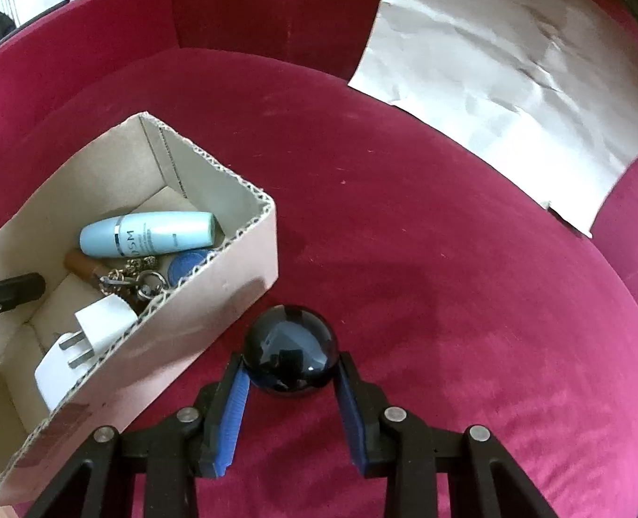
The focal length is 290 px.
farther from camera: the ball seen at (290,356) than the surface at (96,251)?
no
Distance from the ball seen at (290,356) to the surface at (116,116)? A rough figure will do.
335 mm or so.
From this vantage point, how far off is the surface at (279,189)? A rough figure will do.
It's about 195 mm away.
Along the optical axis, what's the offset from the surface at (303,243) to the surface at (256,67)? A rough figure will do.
The gap is 123 mm.
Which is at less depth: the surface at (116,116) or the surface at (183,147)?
The closer one is the surface at (183,147).
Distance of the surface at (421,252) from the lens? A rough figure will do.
Approximately 179 mm.
